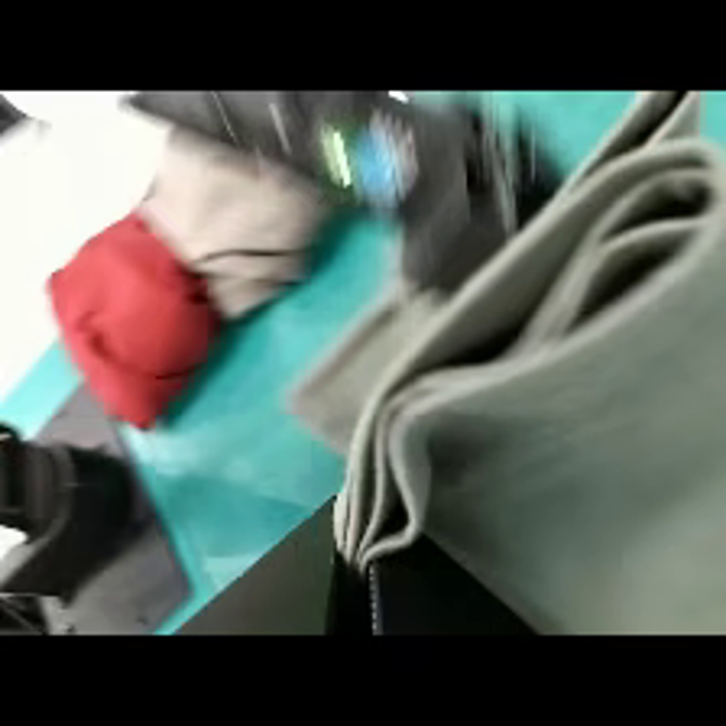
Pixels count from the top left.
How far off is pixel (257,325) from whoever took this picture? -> approx. 24.0 in
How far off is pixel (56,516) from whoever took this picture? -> approx. 22.4 in
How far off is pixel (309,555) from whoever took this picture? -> approx. 5.2 in
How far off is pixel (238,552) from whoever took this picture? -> approx. 22.4 in
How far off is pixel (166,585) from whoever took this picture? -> approx. 23.9 in
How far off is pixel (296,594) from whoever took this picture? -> approx. 4.6 in
